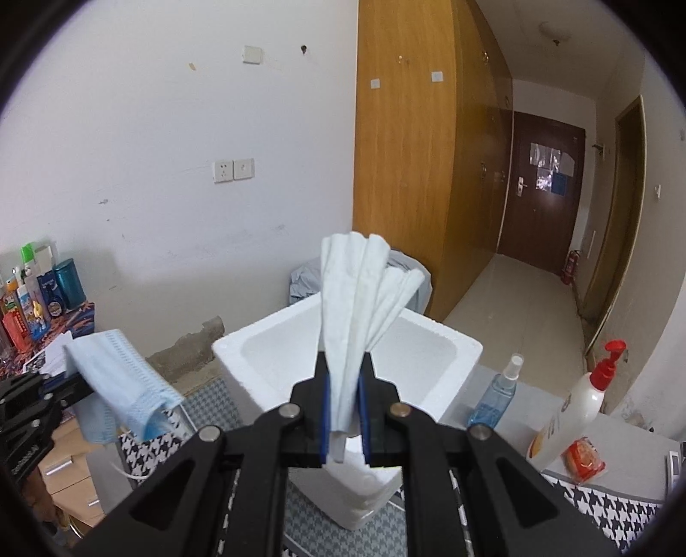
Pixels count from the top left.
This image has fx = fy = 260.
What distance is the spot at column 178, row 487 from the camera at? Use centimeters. 4.6 centimeters
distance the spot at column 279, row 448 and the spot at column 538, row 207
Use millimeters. 3788 millimeters
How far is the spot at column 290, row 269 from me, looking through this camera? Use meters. 1.338 meters
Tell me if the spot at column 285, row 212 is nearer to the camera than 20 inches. No
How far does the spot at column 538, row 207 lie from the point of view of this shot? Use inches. 102.4 inches
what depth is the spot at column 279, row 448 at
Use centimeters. 6.2 centimeters
